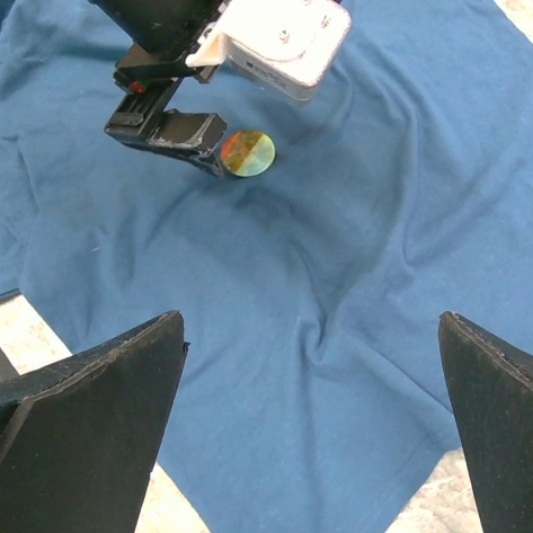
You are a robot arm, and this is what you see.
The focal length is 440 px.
<question>Moving left or right — which one takes the gripper away from the small pale disc at x=248, y=151?</question>
<answer>Right.</answer>
<question>From the viewpoint of the camera, is the small pale disc at x=248, y=151 to the right or left of the garment at x=449, y=177?</question>
<answer>Left.</answer>
